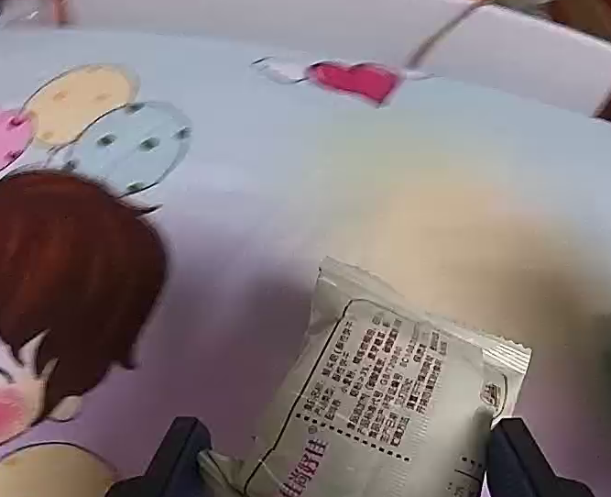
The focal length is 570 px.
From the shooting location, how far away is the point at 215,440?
0.19m

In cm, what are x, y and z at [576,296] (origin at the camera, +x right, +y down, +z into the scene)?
(13.6, 2.3, 25.8)

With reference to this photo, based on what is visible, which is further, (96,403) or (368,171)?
(368,171)

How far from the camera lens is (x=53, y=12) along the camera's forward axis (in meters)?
0.41

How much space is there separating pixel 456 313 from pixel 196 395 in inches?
4.61

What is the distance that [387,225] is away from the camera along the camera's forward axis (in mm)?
264

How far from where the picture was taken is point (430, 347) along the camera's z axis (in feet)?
0.44

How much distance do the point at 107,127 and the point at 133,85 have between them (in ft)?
0.12

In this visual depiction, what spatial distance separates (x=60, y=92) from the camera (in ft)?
0.93

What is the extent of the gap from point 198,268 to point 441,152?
5.88 inches

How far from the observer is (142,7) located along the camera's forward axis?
0.35m

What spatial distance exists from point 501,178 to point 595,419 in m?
0.14

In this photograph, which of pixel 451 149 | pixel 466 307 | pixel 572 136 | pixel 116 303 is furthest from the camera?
pixel 572 136

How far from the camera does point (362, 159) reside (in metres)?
0.29

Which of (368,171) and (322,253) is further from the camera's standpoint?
(368,171)

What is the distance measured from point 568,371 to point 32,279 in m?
0.24

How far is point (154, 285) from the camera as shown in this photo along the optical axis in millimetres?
225

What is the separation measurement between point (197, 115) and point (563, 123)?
23.8cm

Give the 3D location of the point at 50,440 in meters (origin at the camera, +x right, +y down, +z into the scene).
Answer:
(-0.092, 0.067, 0.179)

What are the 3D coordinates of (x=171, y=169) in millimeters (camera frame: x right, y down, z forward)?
(-64, -38, 263)

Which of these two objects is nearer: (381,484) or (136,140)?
(381,484)

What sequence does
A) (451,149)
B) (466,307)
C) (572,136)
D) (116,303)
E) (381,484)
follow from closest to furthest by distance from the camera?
1. (381,484)
2. (116,303)
3. (466,307)
4. (451,149)
5. (572,136)

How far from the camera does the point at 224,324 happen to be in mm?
220
